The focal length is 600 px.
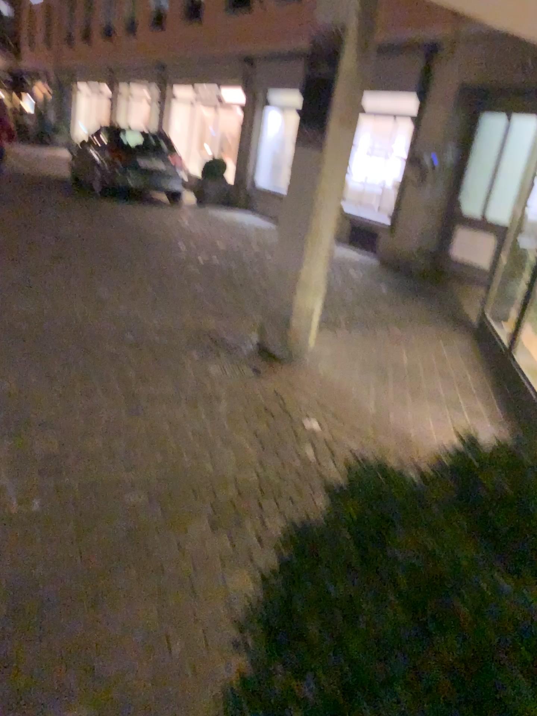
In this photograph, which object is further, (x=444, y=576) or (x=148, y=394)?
(x=148, y=394)

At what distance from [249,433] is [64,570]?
1.22m

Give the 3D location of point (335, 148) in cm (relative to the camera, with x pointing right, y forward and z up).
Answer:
(41, 357, 121)

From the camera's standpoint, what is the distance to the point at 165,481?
241 cm

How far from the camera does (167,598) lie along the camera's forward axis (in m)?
1.80

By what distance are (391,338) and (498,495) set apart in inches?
162

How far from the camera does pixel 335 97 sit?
3.51 m

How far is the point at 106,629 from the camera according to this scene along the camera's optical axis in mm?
1665

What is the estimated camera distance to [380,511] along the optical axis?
0.86 m

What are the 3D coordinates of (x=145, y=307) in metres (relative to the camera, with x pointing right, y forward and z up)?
(-0.96, 4.70, 0.33)

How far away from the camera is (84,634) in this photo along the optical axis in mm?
1638

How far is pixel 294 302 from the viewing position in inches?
153

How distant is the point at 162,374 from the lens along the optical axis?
344 cm

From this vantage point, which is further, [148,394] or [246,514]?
[148,394]

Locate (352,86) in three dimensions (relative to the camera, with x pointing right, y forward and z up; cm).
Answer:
(50, 348, 154)

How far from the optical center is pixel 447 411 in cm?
354

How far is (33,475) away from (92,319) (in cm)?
210

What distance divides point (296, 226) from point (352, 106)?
774 millimetres

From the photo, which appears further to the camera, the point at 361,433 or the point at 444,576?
the point at 361,433

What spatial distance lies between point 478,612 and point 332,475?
80.7 inches

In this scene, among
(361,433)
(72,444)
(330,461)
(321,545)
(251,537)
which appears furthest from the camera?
(361,433)

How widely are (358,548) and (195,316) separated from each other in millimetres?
3933

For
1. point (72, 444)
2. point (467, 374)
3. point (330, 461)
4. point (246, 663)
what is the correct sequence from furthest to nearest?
point (467, 374) → point (330, 461) → point (72, 444) → point (246, 663)
